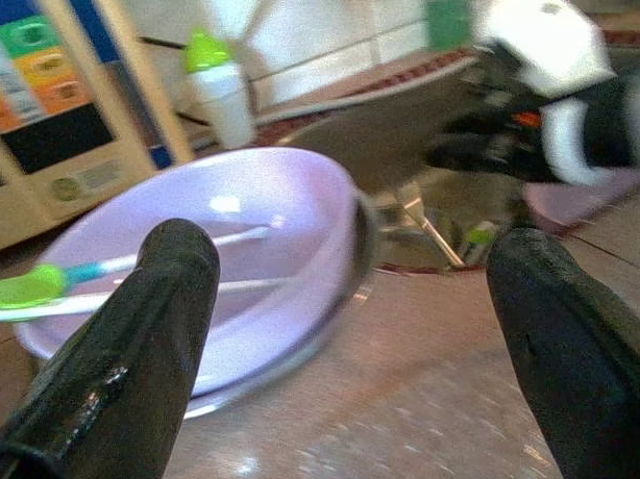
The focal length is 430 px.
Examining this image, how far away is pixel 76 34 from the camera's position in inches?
11.58

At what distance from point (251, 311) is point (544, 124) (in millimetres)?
196

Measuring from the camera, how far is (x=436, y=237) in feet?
1.561

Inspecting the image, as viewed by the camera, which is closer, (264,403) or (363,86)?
(264,403)

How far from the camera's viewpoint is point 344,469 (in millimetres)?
151

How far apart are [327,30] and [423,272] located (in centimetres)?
42.5

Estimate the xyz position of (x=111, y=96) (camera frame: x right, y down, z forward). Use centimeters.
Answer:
(-15.8, -10.8, 31.8)

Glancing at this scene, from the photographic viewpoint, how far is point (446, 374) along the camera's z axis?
172 mm

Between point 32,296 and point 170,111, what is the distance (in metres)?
0.232

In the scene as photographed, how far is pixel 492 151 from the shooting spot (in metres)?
0.267

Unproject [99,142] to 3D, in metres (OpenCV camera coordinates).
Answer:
(-0.171, -0.076, 0.326)

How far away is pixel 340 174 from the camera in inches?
7.61

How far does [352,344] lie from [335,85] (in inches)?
16.93

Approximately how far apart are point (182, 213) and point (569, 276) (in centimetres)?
21.1

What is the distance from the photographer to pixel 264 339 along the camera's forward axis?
15.1 centimetres

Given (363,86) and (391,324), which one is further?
(363,86)

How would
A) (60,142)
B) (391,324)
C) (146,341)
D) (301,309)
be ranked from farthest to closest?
(60,142) → (391,324) → (301,309) → (146,341)

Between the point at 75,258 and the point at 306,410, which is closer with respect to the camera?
the point at 306,410

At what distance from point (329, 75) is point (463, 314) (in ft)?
1.471

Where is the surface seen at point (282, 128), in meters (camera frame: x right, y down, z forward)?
(-0.042, -0.124, 0.472)

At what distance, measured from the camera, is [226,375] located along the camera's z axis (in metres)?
0.149

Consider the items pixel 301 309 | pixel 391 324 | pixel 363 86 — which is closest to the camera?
pixel 301 309

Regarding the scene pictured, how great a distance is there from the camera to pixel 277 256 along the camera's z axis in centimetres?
21.9
